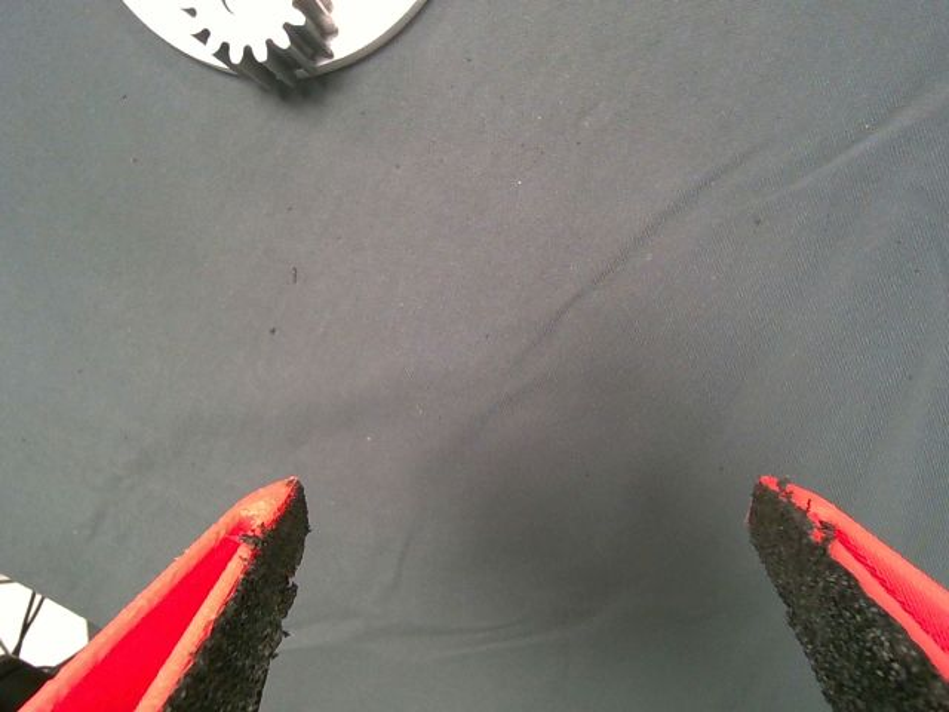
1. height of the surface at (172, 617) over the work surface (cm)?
15.4
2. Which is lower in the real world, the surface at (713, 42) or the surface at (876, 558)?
surface at (713, 42)
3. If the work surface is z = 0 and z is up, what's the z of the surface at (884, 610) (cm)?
14.8
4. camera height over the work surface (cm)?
21.3
